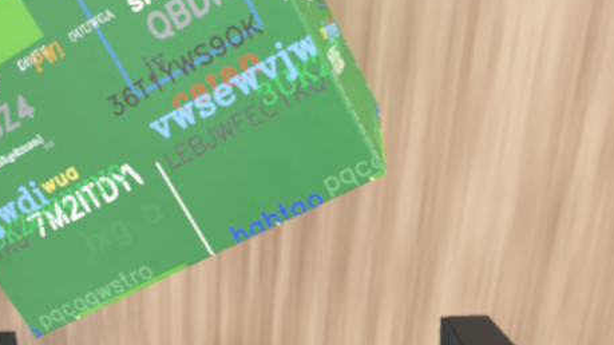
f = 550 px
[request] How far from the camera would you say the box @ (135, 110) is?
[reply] approx. 11.6 centimeters
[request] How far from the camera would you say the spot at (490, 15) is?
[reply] approx. 18.4 centimeters
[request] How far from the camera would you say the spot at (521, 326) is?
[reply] approx. 21.6 centimeters
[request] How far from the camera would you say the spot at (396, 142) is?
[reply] approx. 20.0 centimeters
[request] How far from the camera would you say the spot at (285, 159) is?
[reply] approx. 11.5 centimeters
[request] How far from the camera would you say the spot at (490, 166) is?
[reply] approx. 19.9 centimeters
